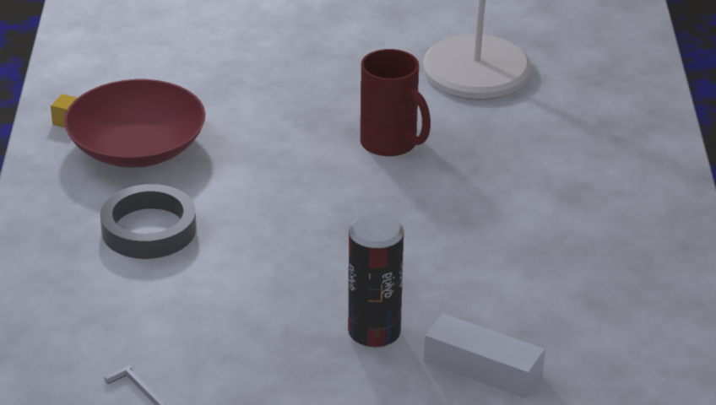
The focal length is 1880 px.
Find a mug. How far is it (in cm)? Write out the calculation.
Pixel: (391, 103)
Edge pixels: (395, 49), (395, 155)
Size in pixels = 155 - 49 = 106 px
Actual size ≈ 12.0 cm
Depth = focal length * actual size / size in pixels = 1880 * 12.0 / 106 = 212.8 cm
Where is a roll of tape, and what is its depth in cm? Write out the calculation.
Pixel: (152, 240)
Edge pixels: (100, 221), (195, 221)
Size in pixels = 195 - 100 = 95 px
Actual size ≈ 10.0 cm
Depth = focal length * actual size / size in pixels = 1880 * 10.0 / 95 = 197.9 cm
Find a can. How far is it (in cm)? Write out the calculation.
Pixel: (375, 280)
Edge pixels: (374, 348), (376, 213)
Size in pixels = sqrt((376 - 374)^2 + (348 - 213)^2) = 135 px
Actual size ≈ 13.9 cm
Depth = focal length * actual size / size in pixels = 1880 * 13.9 / 135 = 193.6 cm
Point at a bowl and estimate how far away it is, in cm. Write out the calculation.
Pixel: (135, 121)
Edge pixels: (64, 123), (203, 123)
Size in pixels = 203 - 64 = 139 px
Actual size ≈ 15.6 cm
Depth = focal length * actual size / size in pixels = 1880 * 15.6 / 139 = 211.0 cm
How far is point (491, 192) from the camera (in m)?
2.085
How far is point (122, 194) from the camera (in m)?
2.036
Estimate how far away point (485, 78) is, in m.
2.240
